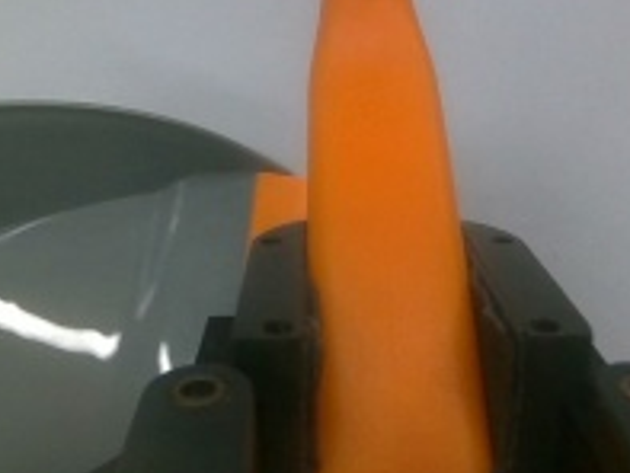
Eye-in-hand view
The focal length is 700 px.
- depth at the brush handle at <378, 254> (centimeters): 9.3
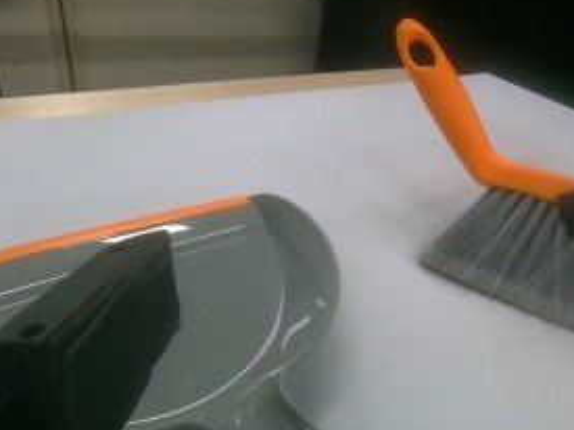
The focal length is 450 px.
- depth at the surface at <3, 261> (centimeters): 22.5
